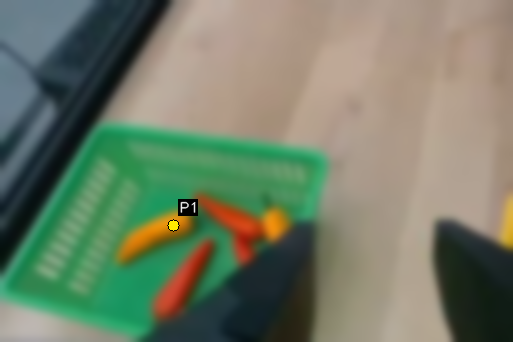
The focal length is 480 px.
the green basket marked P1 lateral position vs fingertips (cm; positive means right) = -10.8
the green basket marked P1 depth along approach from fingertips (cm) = 16.9
